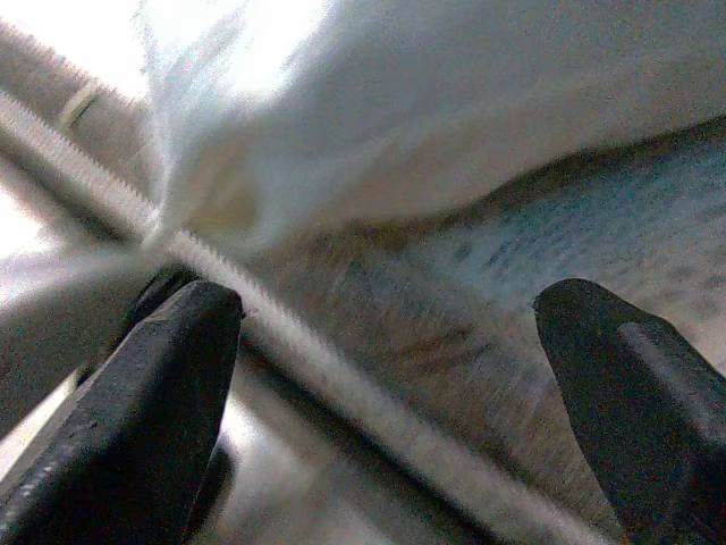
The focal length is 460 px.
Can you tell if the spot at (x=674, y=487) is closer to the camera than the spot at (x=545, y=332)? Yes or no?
yes
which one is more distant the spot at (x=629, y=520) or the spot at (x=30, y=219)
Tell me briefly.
The spot at (x=30, y=219) sits farther back.
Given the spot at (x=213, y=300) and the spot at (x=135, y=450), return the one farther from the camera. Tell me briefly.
It's the spot at (x=213, y=300).
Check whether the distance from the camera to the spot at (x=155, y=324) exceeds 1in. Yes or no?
yes
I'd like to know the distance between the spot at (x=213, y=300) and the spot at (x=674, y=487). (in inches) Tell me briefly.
Looks like 3.0in.
